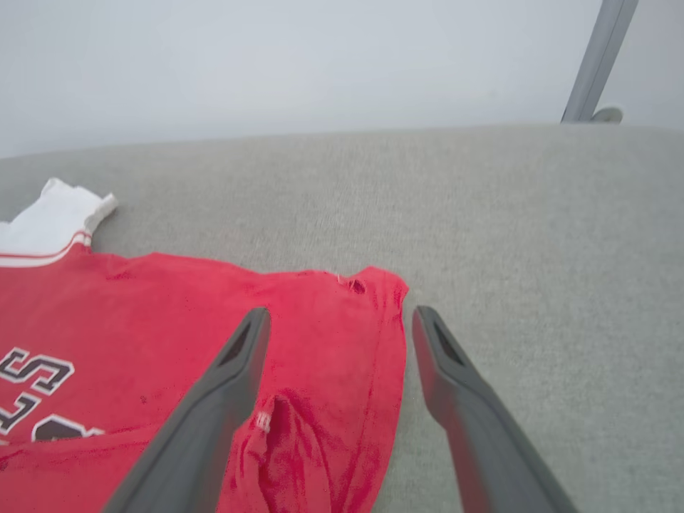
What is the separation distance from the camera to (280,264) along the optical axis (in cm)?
27.3

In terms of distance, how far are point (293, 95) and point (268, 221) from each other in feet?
1.02

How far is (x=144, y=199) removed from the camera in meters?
0.35

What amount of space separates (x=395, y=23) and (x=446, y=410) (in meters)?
0.49

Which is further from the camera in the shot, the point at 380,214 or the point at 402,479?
the point at 380,214

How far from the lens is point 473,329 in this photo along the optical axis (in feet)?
0.74

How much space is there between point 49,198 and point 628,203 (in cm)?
54.2

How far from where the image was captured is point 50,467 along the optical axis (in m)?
0.20

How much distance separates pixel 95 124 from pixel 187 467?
2.379 feet

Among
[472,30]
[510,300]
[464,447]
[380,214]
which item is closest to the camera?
[464,447]

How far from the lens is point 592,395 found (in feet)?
0.65

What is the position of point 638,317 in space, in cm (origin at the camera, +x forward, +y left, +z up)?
(22.3, -18.5, -3.8)

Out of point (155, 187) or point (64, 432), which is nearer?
point (64, 432)

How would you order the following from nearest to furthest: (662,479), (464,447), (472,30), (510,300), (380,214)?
1. (464,447)
2. (662,479)
3. (510,300)
4. (380,214)
5. (472,30)

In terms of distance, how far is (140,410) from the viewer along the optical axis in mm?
213

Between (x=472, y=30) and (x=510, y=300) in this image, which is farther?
(x=472, y=30)

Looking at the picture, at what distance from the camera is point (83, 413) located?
0.21 meters

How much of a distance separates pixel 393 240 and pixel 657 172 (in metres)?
0.25

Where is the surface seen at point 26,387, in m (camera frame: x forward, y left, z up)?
(0.232, 0.218, -0.091)

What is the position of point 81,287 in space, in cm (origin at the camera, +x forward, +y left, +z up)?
(27.0, 20.6, -2.5)

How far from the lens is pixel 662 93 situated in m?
0.51

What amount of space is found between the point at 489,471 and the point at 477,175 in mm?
296

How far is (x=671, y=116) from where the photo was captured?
1.741 ft
